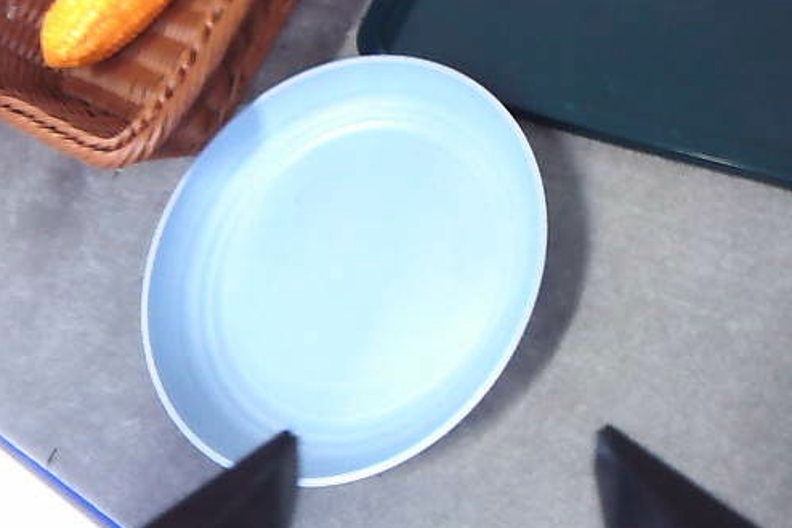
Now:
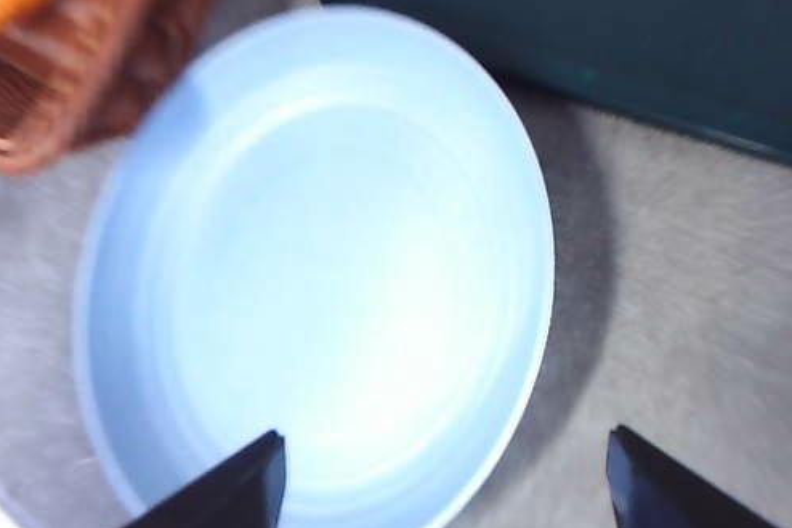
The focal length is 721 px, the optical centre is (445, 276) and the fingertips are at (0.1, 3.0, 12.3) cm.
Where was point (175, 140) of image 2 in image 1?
[236, 157]
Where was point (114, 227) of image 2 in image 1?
[179, 223]
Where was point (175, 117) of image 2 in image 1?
[238, 139]
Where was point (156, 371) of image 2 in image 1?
[206, 339]
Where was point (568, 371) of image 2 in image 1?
[552, 319]
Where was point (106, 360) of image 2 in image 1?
[166, 326]
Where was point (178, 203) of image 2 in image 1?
[235, 206]
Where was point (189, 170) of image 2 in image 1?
[245, 182]
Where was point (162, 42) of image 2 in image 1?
[231, 81]
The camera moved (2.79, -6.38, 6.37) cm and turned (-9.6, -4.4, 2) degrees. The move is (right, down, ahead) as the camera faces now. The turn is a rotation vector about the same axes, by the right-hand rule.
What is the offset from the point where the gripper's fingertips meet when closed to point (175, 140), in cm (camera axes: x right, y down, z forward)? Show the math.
Same point in image 1: (236, 157)
Lens distortion: small
With the camera's turn undone = (236, 157) rotated by (9.6, 4.4, -2) degrees = (281, 39)
Disparity in x = 281 - 175 = 106 px
Pixels from centre = 281 - 445 = -164 px
Depth = (focal length · move right - pixels from centre · move ahead) / disparity = (721 · 2.79 - (-164) · 6.37) / 106 = (2011.59 - (-1044.68)) / 106 = 3056.27 / 106 = 28.8 cm
Right of the camera = (x - centre x) · depth / focal length = (175 - 445) · 28.8 / 721 = -10.8 cm
Down from the camera = (y - centre y) · depth / focal length = (140 - 276) · 28.8 / 721 = -5.4 cm
From the fingertips = (right, down, depth) - fingertips = (-10.8, -5.4, 28.8) - (0.1, 3.0, 12.3) = (-10.9, -8.4, 16.5) cm
Between the fingers? no
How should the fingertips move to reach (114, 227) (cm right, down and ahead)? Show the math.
Same point in image 1: (179, 223)
Lens distortion: small
With the camera's turn undone = (179, 223) rotated by (9.6, 4.4, -2) degrees = (231, 110)
Disparity in x = 231 - 114 = 117 px
Pixels from centre = 231 - 445 = -214 px
Depth = (focal length · move right - pixels from centre · move ahead) / disparity = (721 · 2.79 - (-214) · 6.37) / 117 = (2011.59 - (-1363.18)) / 117 = 3374.77 / 117 = 28.8 cm
Right of the camera = (x - centre x) · depth / focal length = (114 - 445) · 28.8 / 721 = -13.2 cm
Down from the camera = (y - centre y) · depth / focal length = (227 - 276) · 28.8 / 721 = -2.0 cm
From the fingertips = (right, down, depth) - fingertips = (-13.2, -2.0, 28.8) - (0.1, 3.0, 12.3) = (-13.3, -5.0, 16.5) cm
Between the fingers? no
